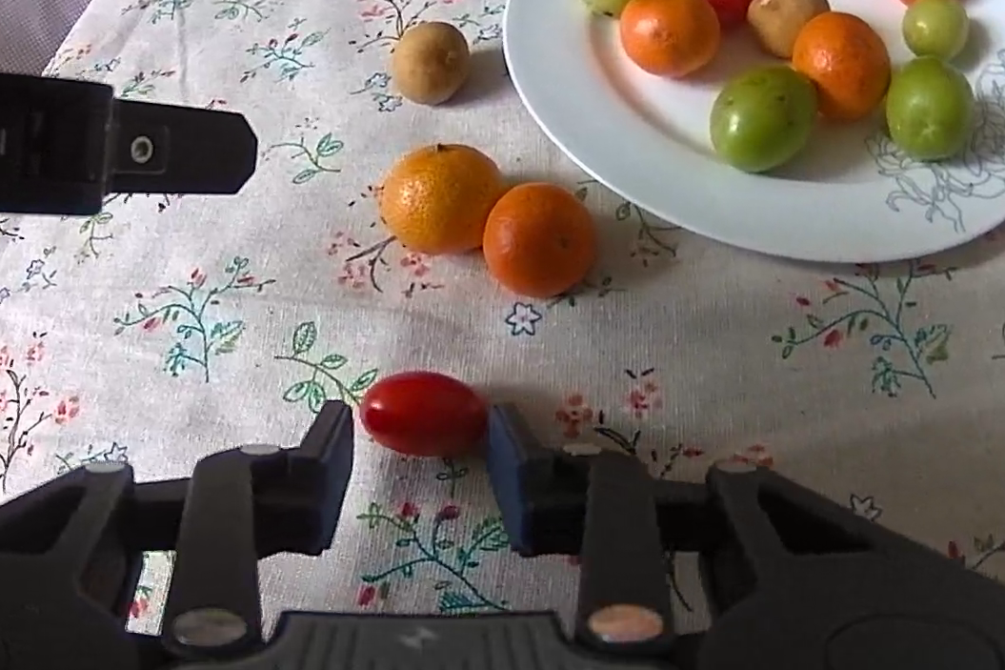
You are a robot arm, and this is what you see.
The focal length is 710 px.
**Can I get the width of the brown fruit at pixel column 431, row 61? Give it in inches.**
About 1.1 in.

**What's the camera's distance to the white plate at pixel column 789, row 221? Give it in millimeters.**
About 170 mm.

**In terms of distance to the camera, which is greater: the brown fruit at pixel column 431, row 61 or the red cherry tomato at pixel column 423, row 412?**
The brown fruit is further.

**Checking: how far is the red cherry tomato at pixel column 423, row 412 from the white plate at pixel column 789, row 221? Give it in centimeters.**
Around 10.8 cm.

